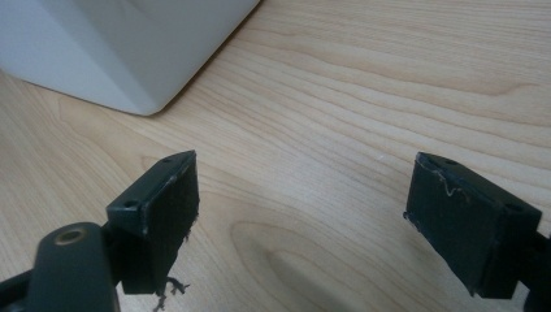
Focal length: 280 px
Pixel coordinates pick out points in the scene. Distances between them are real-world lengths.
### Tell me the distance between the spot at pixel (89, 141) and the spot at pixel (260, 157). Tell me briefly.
4.8 inches or so.

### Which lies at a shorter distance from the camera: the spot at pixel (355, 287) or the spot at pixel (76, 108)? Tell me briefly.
Looks like the spot at pixel (355, 287).

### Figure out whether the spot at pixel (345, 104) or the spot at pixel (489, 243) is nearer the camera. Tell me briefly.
Closer: the spot at pixel (489, 243)

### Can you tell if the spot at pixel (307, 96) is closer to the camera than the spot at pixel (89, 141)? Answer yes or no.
Yes.

